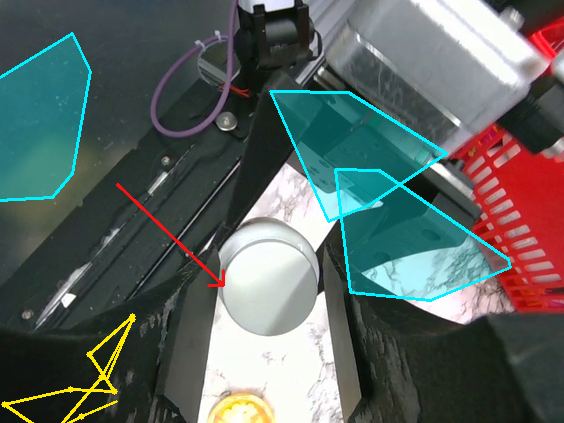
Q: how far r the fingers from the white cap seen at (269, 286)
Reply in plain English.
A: Distance from the fingertips to the white cap seen at (269, 286): 14 mm.
